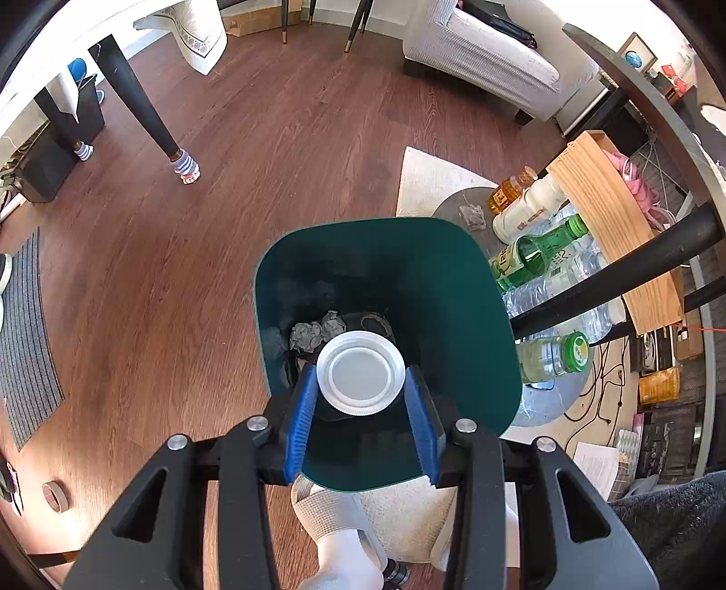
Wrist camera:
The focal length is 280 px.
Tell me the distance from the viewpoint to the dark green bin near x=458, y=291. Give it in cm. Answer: 30.3
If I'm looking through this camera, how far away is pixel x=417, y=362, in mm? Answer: 441
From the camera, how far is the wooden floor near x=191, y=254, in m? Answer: 0.476
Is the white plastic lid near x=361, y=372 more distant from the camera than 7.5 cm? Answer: Yes
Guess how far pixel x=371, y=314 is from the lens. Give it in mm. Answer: 496
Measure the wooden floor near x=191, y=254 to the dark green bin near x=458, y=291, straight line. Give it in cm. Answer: 48.7
